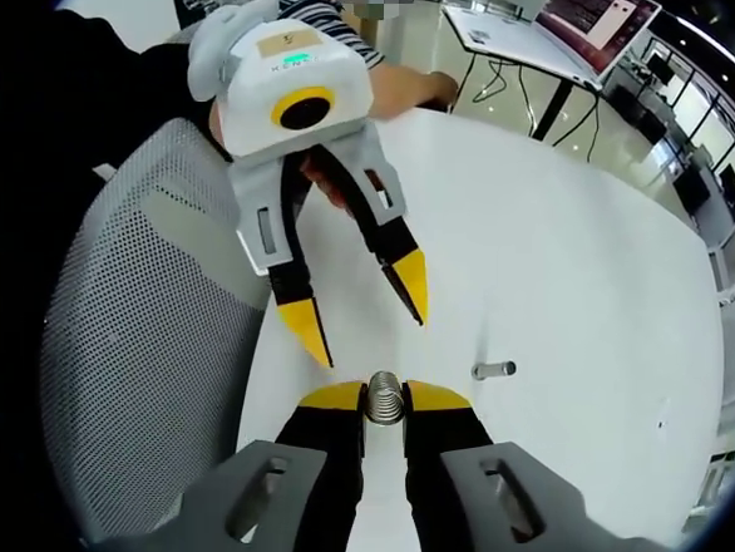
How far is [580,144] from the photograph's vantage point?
4.459 ft

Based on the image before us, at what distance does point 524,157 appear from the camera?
0.339 meters

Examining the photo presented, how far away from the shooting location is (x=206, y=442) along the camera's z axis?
0.620ft

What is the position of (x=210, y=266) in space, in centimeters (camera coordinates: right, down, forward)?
(-14.2, -0.8, 21.0)

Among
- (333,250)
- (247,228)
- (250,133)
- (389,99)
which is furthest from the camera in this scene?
(389,99)

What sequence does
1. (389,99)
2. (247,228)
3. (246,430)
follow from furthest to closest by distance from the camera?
(389,99) > (246,430) > (247,228)

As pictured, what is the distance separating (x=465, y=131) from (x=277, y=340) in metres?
0.394

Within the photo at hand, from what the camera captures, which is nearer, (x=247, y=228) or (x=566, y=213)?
(x=247, y=228)

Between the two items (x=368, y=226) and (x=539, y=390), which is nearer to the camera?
(x=368, y=226)

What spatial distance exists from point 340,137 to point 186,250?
6.15 inches

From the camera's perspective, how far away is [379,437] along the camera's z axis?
0.199 m

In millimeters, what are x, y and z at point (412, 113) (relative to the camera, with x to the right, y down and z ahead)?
(71, -262, 369)

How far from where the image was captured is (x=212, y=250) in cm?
21.0

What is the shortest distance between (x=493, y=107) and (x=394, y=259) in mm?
1446

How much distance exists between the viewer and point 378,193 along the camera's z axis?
0.153 meters

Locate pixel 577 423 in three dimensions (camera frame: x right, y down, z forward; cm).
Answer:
(23.0, 16.6, 19.0)

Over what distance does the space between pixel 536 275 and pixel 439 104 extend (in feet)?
1.243

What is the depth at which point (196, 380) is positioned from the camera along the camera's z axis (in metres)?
0.193

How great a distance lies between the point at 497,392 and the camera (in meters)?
0.212

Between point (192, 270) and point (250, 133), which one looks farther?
point (192, 270)

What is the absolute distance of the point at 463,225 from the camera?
0.284m

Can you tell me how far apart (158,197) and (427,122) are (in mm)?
375

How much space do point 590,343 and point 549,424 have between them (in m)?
0.111
